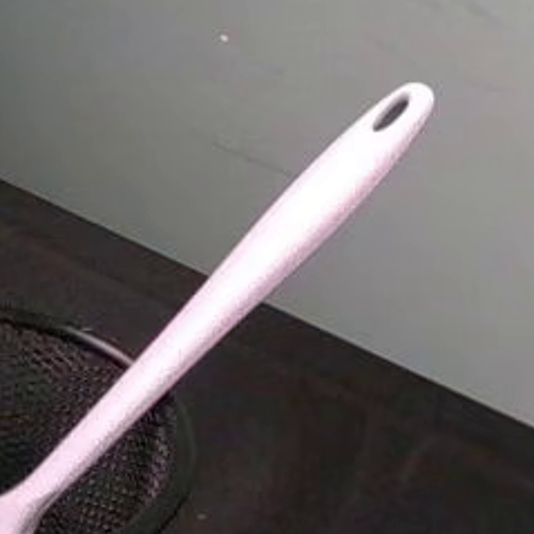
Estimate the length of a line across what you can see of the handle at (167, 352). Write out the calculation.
Physical size ≈ 13.0 cm
Endpoints: (11, 509), (430, 90)
Size in pixels = √((430 − 11)² + (509 − 90)²) = 593 px
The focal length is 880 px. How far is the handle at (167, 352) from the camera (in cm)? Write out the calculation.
Distance = focal length × physical size / size in pixels = 880 × 13.0 / 593 = 19.3 cm
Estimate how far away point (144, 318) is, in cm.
41.2
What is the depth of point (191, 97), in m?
0.76
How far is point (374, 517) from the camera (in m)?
0.35
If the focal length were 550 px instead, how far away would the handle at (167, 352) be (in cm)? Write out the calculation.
Distance = focal length × physical size / size in pixels = 550 × 13.0 / 593 = 12.1 cm
